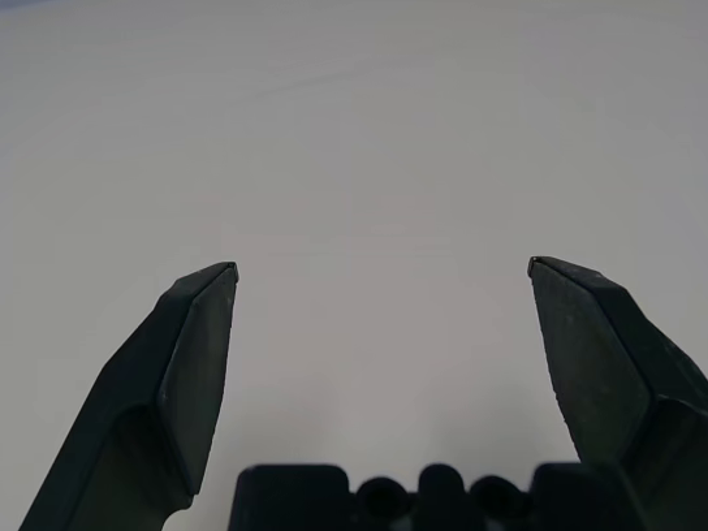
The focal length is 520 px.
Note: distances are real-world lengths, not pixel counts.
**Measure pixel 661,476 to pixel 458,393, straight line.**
Looks like 11.1 centimetres.

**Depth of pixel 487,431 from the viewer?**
It's roughly 17.7 centimetres from the lens.

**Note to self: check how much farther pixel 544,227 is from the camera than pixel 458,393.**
It's 7.2 centimetres farther away.

